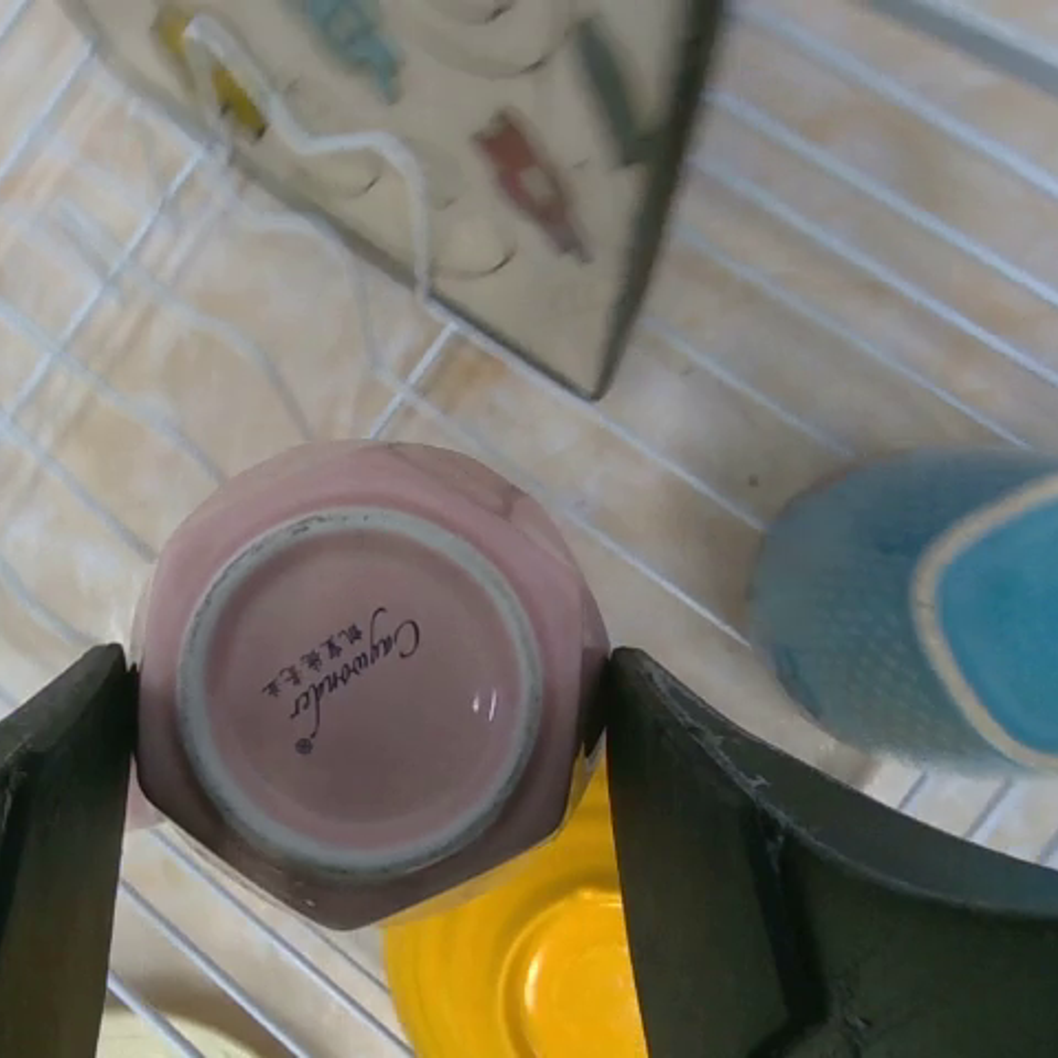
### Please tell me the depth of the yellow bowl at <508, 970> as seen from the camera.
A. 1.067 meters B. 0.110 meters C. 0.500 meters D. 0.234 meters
D

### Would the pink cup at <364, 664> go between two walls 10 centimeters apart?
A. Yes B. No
A

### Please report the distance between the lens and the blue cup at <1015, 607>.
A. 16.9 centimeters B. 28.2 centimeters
A

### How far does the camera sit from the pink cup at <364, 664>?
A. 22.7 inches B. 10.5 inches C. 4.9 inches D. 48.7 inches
C

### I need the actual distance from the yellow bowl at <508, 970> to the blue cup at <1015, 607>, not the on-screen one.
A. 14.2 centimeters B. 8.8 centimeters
A

